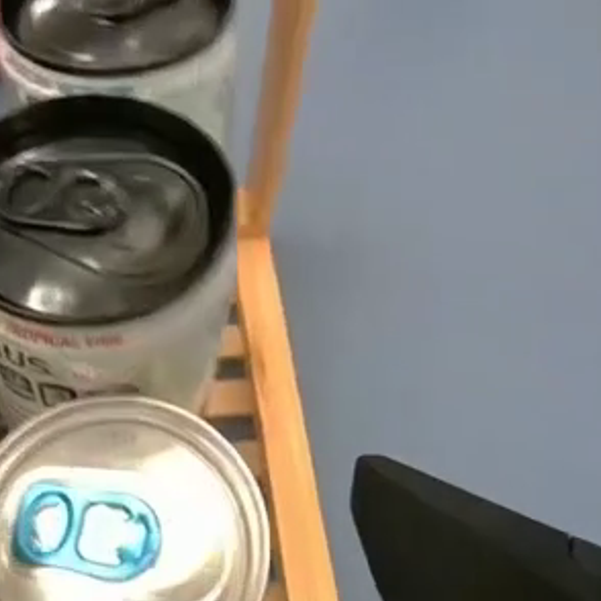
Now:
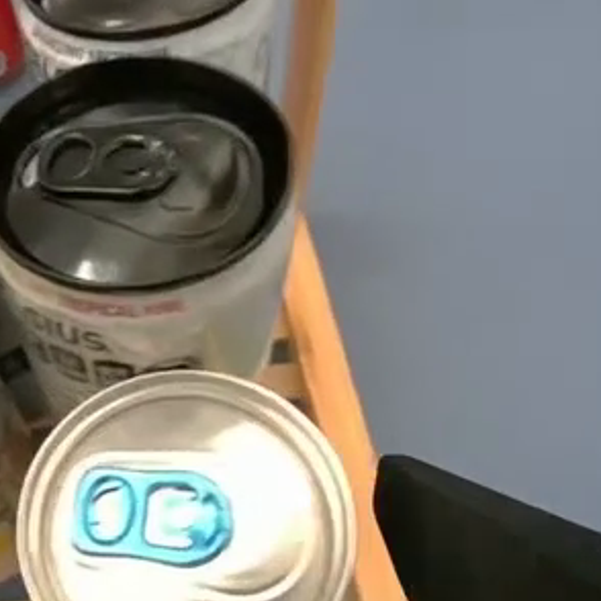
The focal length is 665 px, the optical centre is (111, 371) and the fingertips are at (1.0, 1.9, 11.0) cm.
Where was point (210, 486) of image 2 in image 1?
[143, 507]
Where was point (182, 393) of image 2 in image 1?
[121, 417]
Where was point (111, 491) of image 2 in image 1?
[51, 506]
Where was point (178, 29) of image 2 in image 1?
[143, 69]
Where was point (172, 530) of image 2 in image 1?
[105, 547]
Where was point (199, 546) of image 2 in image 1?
[128, 564]
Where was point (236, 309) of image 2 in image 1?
[172, 345]
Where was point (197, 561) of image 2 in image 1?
[125, 577]
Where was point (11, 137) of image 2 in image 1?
out of view
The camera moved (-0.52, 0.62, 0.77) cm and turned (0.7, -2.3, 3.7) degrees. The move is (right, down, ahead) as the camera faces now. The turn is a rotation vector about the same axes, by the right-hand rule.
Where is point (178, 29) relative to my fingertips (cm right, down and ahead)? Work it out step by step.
In image 1: (143, 69)
Lens distortion: small
Corrected for the turn = (143, 69) rotated by (-0.7, 2.3, -3.7) degrees = (150, 76)
Parallax in y = 76 − 29 = 47 px
Pixels from centre = 76 − 371 = -295 px
Depth = (focal length × move down − pixels from centre × move ahead) / parallax = (665 × 0.62 − (-295) × 0.77) / 47 = (412.3 − (-227.15)) / 47 = 639.45 / 47 = 13.6 cm
Right of the camera = (x − centre x) × depth / focal length = (178 − 111) × 13.6 / 665 = 1.4 cm
Down from the camera = (y − centre y) × depth / focal length = (29 − 371) × 13.6 / 665 = -7.0 cm
From the fingertips = (right, down, depth) − fingertips = (1.4, -7.0, 13.6) − (1.0, 1.9, 11.0) = (0.4, -8.9, 2.6) cm
Between the fingers? no
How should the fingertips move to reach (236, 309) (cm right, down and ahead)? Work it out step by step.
In image 1: (172, 345)
Lens distortion: small
Corrected for the turn = (172, 345) rotated by (-0.7, 2.3, -3.7) degrees = (197, 348)
Parallax in x = 197 − 236 = -39 px
Pixels from centre = 197 − 111 = 86 px
Depth = (focal length × move right − pixels from centre × move ahead) / parallax = (665 × (-0.52) − 86 × 0.77) / (-39) = (-345.8 − 66.22) / (-39) = -412.02 / (-39) = 10.6 cm
Right of the camera = (x − centre x) × depth / focal length = (236 − 111) × 10.6 / 665 = 2.0 cm
Down from the camera = (y − centre y) × depth / focal length = (309 − 371) × 10.6 / 665 = -1.0 cm
From the fingertips = (right, down, depth) − fingertips = (2.0, -1.0, 10.6) − (1.0, 1.9, 11.0) = (1.0, -2.9, -0.4) cm
Between the fingers? no
